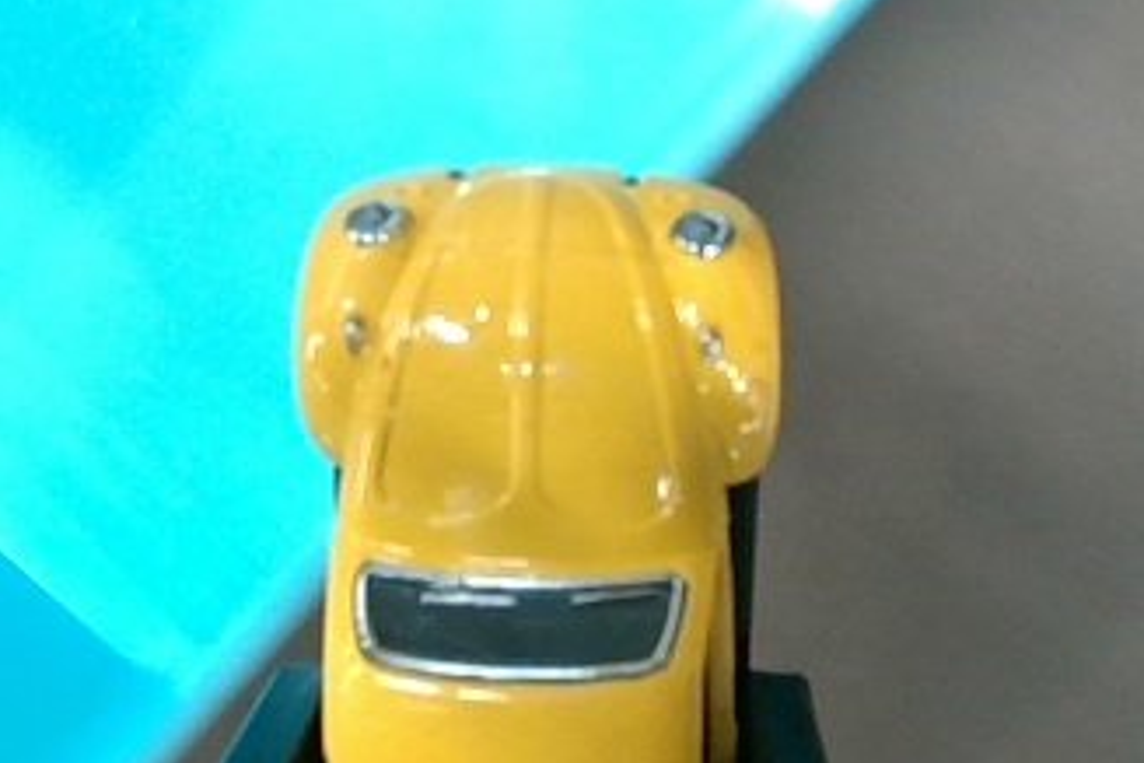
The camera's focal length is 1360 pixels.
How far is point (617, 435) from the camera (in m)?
0.125
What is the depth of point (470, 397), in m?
0.125
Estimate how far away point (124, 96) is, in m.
0.324
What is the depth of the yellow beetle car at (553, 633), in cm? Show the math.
True size ≈ 4.1 cm
Edges: (327, 633), (743, 633)
Size in the image = 743 − 327 = 416 px
Depth = focal length × true size ÷ size in the image = 1360 × 4.1 ÷ 416 = 13.4 cm
